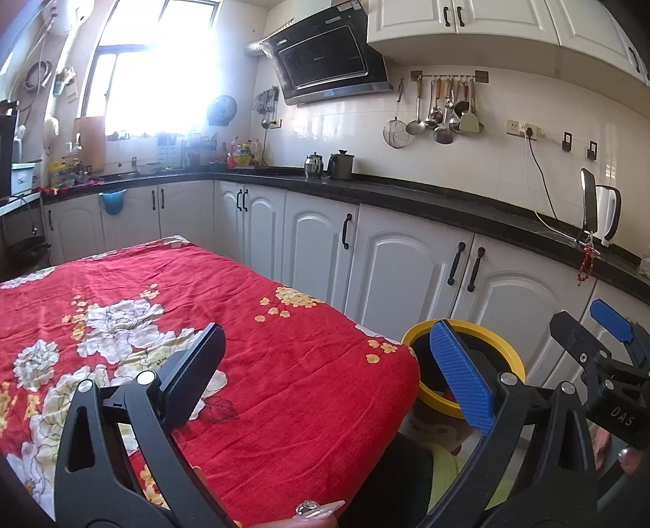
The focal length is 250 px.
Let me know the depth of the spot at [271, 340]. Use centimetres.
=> roughly 33.4cm
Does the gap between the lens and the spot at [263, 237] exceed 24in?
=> yep
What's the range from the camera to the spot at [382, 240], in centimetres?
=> roughly 78.7cm
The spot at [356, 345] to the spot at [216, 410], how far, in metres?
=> roughly 0.204m
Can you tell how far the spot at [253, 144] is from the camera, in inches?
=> roughly 77.2in
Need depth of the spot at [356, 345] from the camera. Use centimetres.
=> roughly 33.3cm
